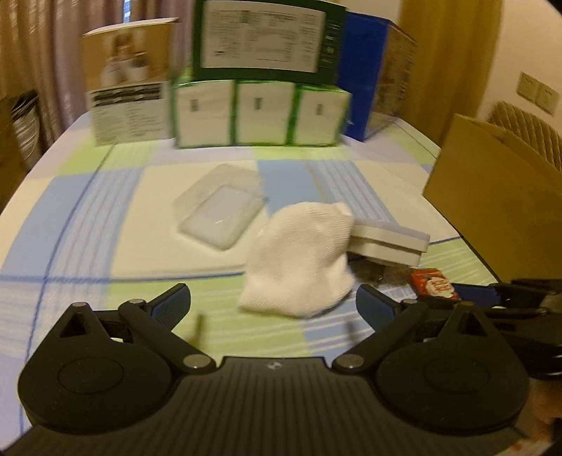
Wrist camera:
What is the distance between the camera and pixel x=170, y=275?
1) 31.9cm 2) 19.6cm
2) 19.6cm
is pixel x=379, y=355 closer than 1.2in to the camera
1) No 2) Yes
1) No
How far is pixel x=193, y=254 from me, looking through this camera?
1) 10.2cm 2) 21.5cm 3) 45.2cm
2) 21.5cm
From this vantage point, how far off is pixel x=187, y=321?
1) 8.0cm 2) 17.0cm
2) 17.0cm
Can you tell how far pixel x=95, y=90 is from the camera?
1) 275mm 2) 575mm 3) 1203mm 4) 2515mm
1) 275mm
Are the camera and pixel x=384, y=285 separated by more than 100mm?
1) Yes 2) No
1) Yes
